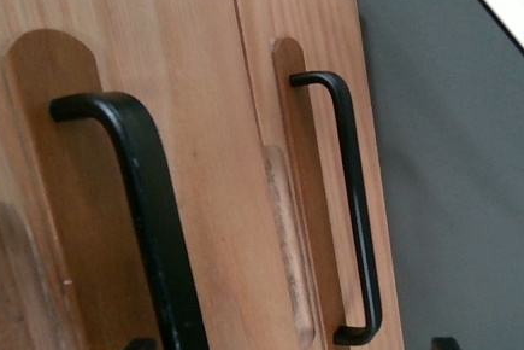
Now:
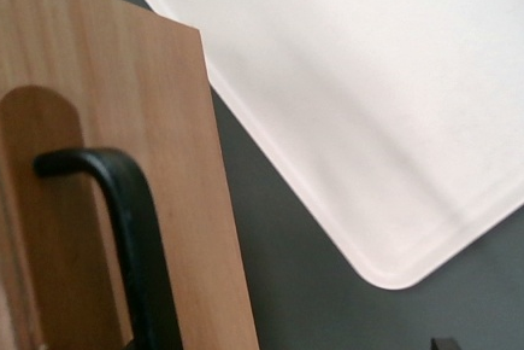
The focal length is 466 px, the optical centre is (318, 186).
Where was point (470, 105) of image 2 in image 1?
out of view
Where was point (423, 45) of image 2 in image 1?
out of view
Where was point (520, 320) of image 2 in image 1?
out of view
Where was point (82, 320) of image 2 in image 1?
moved
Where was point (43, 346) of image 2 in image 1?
moved
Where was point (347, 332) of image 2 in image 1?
out of view
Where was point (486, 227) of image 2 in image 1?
out of view
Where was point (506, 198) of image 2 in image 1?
out of view
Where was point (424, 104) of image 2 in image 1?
out of view
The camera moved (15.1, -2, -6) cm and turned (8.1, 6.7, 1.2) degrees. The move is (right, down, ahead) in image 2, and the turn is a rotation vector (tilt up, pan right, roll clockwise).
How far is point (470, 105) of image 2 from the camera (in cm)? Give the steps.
Same point in image 1: out of view, so can't triangulate
Depth by eye ≈ 35.0 cm
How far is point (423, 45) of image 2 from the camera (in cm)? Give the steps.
Same point in image 1: out of view, so can't triangulate
Depth by eye ≈ 35.7 cm
